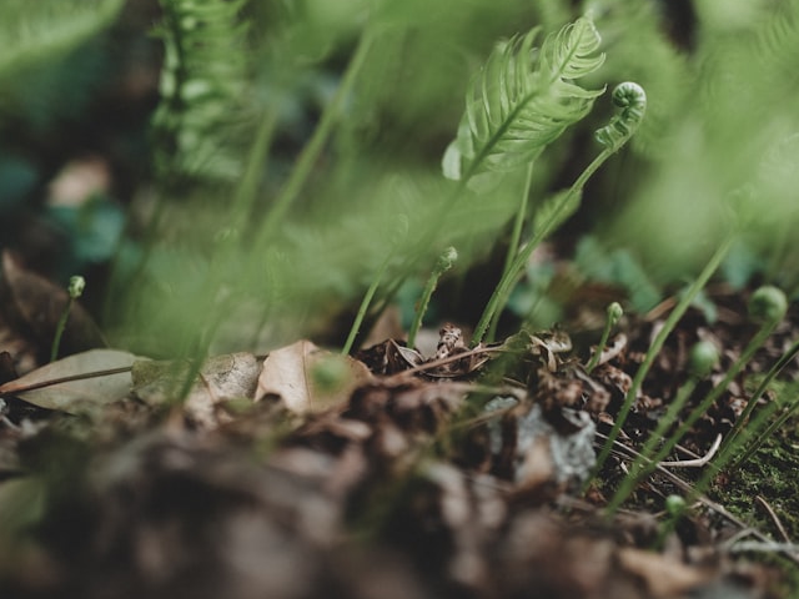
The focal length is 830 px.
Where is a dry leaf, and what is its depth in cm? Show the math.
Pixel: (80, 382)
Edges: (0, 392), (131, 368)
Size in the image = √((131 − 0)² + (392 − 368)²) = 133 px
Actual size ≈ 4.1 cm
Depth = focal length × actual size / size in the image = 830 × 4.1 / 133 = 25.6 cm
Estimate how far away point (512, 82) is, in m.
0.25
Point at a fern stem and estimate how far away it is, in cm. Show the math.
Pixel: (659, 346)
Edges: (589, 478), (729, 236)
Size in the image = √((729 − 589)² + (478 − 236)²) = 280 px
Actual size ≈ 8.1 cm
Depth = focal length × actual size / size in the image = 830 × 8.1 / 280 = 24.0 cm
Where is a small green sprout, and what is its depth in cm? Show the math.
Pixel: (667, 423)
Edges: (609, 516), (713, 343)
Size in the image = √((713 − 609)² + (516 − 343)²) = 202 px
Actual size ≈ 5.3 cm
Depth = focal length × actual size / size in the image = 830 × 5.3 / 202 = 21.8 cm
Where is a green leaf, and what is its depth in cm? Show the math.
Pixel: (523, 102)
Edges: (453, 179), (593, 26)
Size in the image = √((593 − 453)² + (179 − 26)²) = 207 px
Actual size ≈ 6.2 cm
Depth = focal length × actual size / size in the image = 830 × 6.2 / 207 = 24.9 cm
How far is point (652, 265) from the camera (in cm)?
36.3
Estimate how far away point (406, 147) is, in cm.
44.0
